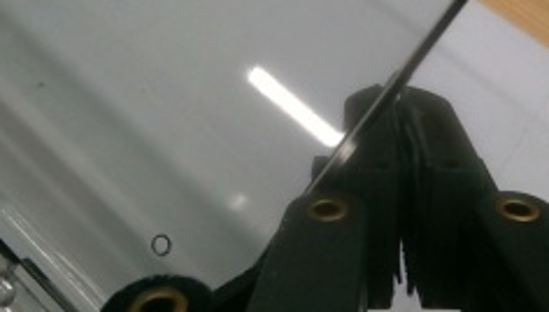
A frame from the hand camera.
What's the distance to pixel x=205, y=84 from the camera position? Reply in plain English. I'd say 164 mm.
How much distance separates the camera from pixel x=101, y=40? Reply in plain English. I'd say 168 mm.
closest to cam between pixel x=540, y=87 and pixel x=452, y=259? Reply in plain English. Pixel x=452, y=259 is closer to the camera.
How far does the camera sit from pixel x=45, y=224? Reply in plain English. It's roughly 135 mm from the lens.
How far is pixel x=217, y=189 away from pixel x=38, y=126? Reply in plain English. About 52 mm apart.
the depth at pixel x=38, y=126? Reply in plain English. It's roughly 149 mm from the lens.
What distance separates pixel x=205, y=84 from pixel x=452, y=259? Reply in plain English. I get 106 mm.
What depth does the camera see pixel x=217, y=189 at? Reply in plain English. Around 146 mm.
